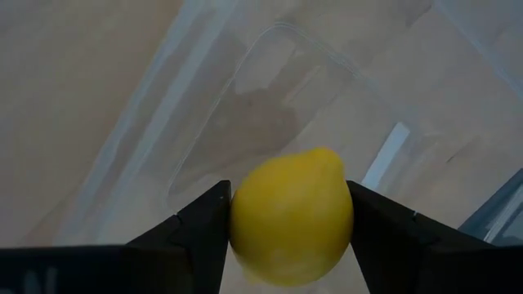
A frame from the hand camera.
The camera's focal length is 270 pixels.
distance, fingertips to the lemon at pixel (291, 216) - 2.6 centimetres.
